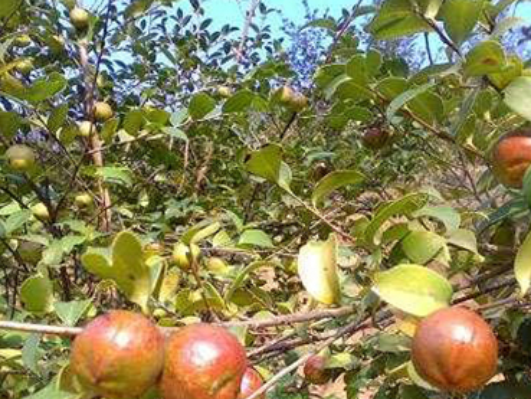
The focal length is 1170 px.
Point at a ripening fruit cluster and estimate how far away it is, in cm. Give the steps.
Pixel: (166, 368)
Endpoints: (87, 386), (262, 379)
Span in pixels = √((262 - 87)² + (386 - 379)²) = 175 px
Real span ≈ 7.3 cm
Distance from the camera = focal length × real span / span in pixels = 1170 × 7.3 / 175 = 48.8 cm
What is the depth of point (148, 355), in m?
0.481
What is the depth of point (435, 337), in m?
0.502
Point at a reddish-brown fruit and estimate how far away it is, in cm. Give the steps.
Pixel: (118, 355)
Endpoints: (71, 363), (163, 346)
Span in pixels = √((163 - 71)² + (363 - 346)²) = 94 px
Real span ≈ 3.8 cm
Distance from the camera = focal length × real span / span in pixels = 1170 × 3.8 / 94 = 47.3 cm
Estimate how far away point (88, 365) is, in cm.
47.0
